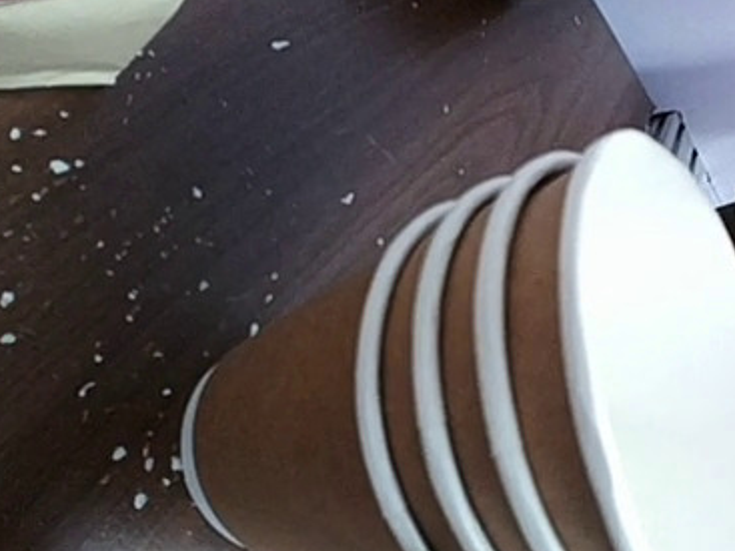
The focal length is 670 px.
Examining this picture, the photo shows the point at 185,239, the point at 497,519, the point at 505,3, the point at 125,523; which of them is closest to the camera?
the point at 497,519

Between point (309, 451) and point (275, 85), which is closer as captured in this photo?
point (309, 451)

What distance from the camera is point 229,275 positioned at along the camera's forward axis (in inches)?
7.95

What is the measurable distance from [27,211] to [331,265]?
0.342 ft

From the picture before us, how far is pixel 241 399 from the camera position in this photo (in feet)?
0.49

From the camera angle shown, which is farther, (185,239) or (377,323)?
(185,239)

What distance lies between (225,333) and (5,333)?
66 mm

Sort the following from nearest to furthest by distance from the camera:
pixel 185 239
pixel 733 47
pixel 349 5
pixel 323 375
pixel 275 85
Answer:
pixel 323 375, pixel 185 239, pixel 275 85, pixel 349 5, pixel 733 47

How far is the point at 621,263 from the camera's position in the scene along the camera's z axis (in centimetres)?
9.2

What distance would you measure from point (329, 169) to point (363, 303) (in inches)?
5.23

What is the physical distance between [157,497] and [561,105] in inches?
13.20

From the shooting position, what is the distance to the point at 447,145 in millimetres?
299

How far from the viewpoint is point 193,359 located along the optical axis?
0.607ft

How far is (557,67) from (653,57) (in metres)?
0.21

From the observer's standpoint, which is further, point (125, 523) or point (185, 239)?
point (185, 239)

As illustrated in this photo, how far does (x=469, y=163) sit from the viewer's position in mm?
307

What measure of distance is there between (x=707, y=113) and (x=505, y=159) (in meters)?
0.35

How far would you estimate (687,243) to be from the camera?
114 mm

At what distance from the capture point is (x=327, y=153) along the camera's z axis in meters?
0.24

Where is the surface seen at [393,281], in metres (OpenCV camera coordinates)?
(0.004, 0.001, 0.109)

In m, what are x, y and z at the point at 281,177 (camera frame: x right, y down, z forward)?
(-0.029, -0.033, 0.227)

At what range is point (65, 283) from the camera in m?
0.17

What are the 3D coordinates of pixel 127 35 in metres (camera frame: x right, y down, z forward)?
(-0.062, -0.061, 0.158)
